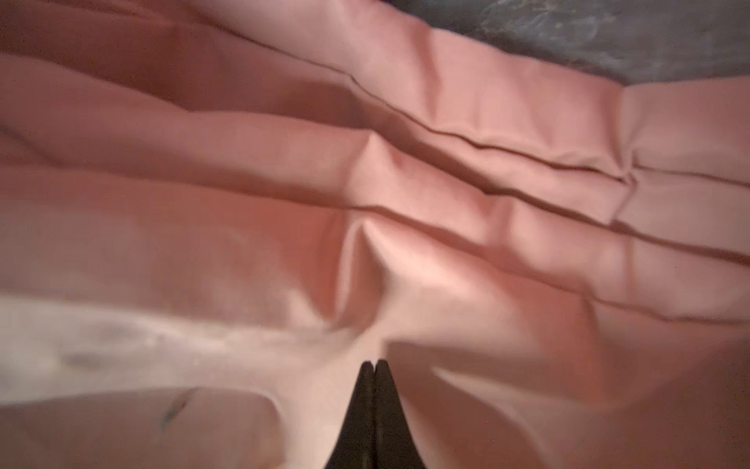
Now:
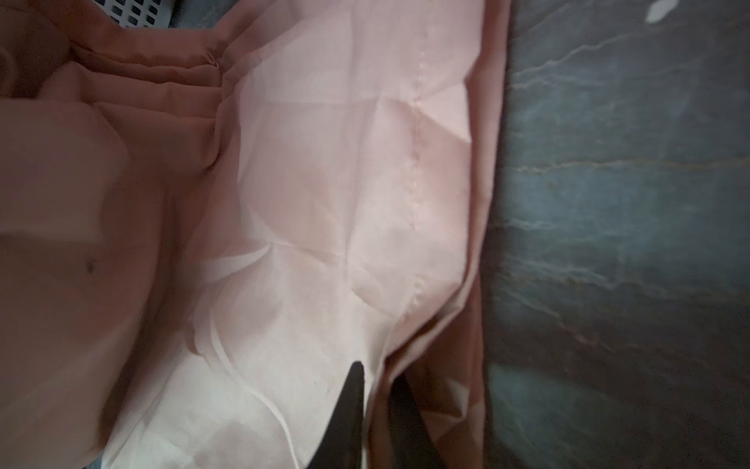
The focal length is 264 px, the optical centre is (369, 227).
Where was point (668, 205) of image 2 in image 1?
out of view
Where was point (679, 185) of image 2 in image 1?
out of view
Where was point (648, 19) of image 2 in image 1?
out of view
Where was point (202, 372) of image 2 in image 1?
out of view
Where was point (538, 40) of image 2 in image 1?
out of view
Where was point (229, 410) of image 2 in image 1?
out of view
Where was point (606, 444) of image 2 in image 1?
out of view
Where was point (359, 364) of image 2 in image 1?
moved
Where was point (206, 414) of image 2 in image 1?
out of view
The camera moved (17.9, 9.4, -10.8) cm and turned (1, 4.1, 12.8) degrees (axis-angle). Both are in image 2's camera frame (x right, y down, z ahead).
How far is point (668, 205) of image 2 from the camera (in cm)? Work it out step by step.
In image 1: out of view, so can't triangulate
Depth by eye ≈ 6.9 cm
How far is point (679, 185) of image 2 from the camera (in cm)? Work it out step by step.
In image 1: out of view, so can't triangulate
Depth by eye ≈ 6.8 cm
